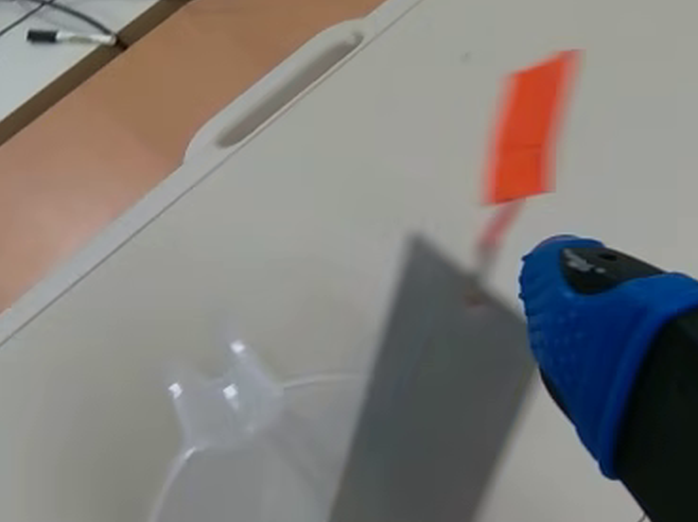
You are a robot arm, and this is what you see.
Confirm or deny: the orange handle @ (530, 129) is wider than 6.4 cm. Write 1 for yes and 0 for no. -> 0
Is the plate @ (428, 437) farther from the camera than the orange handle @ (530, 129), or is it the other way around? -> The orange handle.
